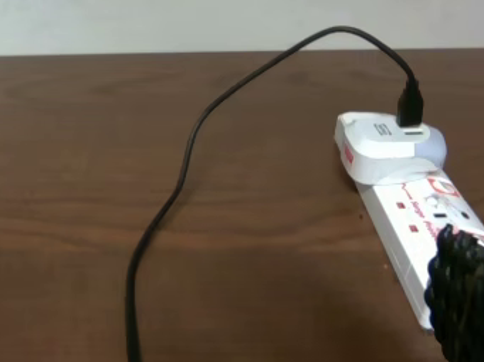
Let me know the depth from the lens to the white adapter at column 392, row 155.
32.3 cm
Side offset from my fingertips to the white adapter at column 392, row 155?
14.0 cm to the right
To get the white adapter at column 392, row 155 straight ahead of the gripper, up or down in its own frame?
down
